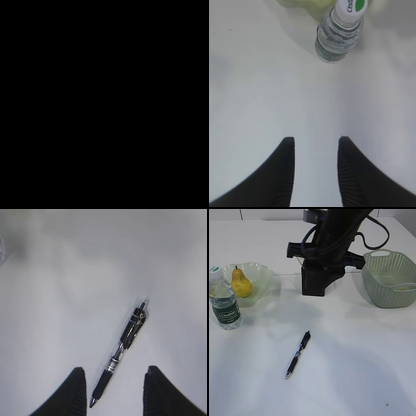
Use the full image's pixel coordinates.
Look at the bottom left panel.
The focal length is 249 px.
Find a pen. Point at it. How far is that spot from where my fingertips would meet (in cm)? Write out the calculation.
Where the fingertips would meet: at (113, 373), depth ≈ 12.1 cm
Pen: at (123, 349), depth ≈ 29.3 cm
Ahead = object depth - fingertip depth = 29.3 - 12.1 = 17.2 cm
Right of the fingertips ≈ 1.0 cm
Down from the fingertips ≈ 0.8 cm
Total distance = sqrt(ahead^2 + right^2 + down^2) = sqrt(17.2^2 + 1.0^2 + 0.8^2) = 17.2 cm
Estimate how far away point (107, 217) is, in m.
0.282
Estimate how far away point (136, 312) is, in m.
0.282
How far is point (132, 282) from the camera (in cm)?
28.5
